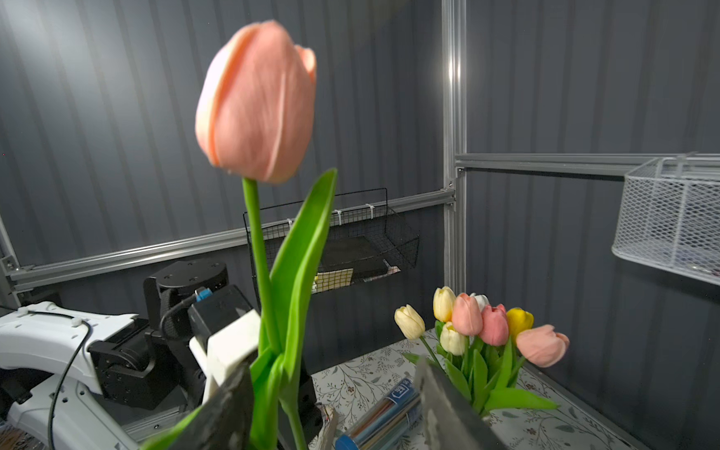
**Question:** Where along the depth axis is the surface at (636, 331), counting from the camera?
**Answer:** 512 mm

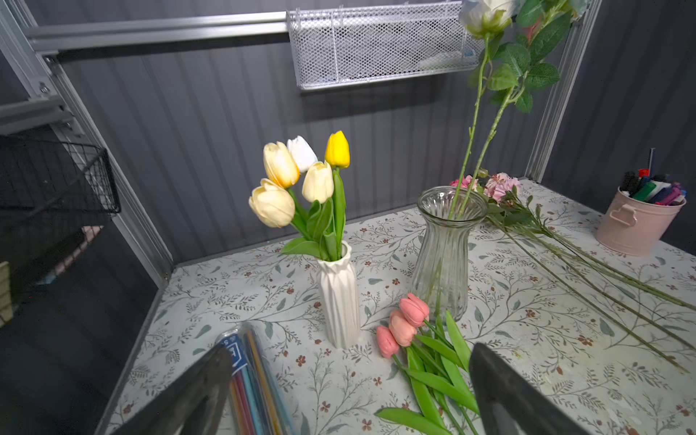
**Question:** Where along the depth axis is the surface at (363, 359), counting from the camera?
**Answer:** 403 mm

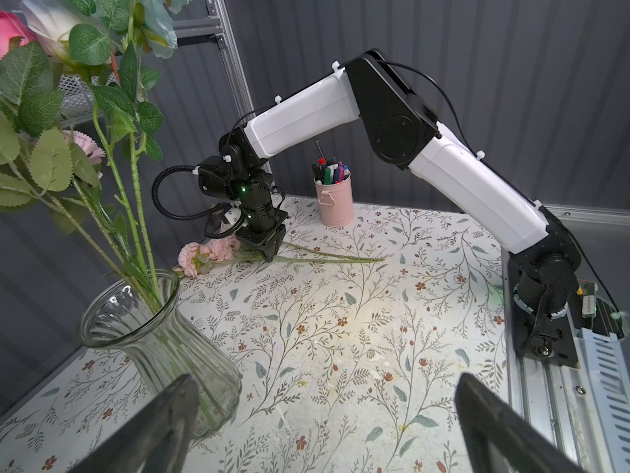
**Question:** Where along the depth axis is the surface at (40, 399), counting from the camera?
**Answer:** 463 mm

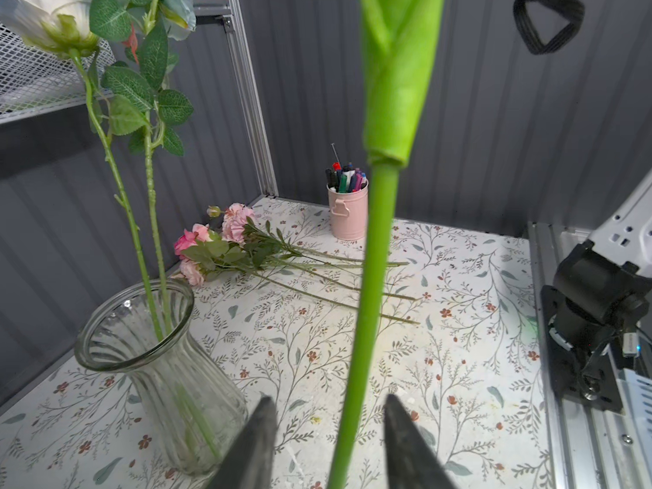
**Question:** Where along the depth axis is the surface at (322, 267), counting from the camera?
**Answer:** 626 mm

